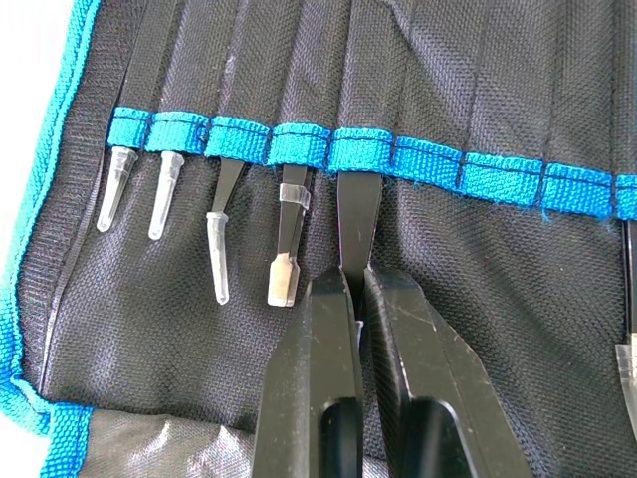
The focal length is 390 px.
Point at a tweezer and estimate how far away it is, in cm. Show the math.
Position in the image: (355, 224)
Endpoints: (359, 172), (359, 311)
Size in the image = 311 - 172 = 139 px
Real size: about 3.6 cm
Distance = focal length * real size / size in the image = 390 * 3.6 / 139 = 10.1 cm
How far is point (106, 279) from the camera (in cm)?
10.3
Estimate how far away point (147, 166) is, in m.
0.112
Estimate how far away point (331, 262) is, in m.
0.102
